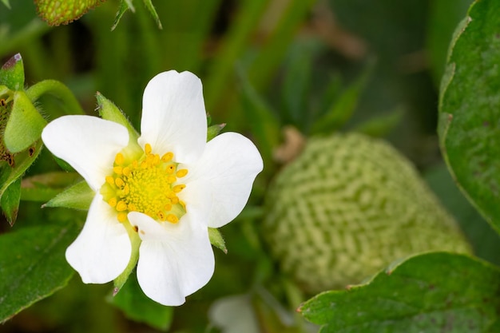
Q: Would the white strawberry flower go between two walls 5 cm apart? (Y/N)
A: Y
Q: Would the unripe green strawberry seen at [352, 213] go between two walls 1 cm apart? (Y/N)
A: N
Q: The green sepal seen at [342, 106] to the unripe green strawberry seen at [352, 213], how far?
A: approximately 2 cm
